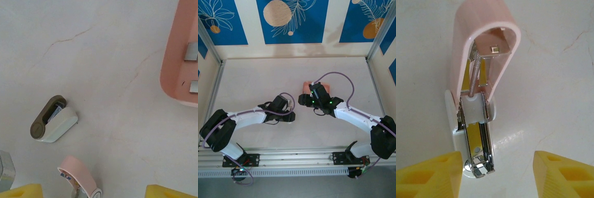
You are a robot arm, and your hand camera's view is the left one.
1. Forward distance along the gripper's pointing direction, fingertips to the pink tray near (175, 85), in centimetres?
Approx. 13.5 cm.
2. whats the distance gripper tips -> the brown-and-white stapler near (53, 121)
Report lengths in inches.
Approx. 7.0 in.
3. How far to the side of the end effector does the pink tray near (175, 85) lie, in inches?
3.3 in to the right.
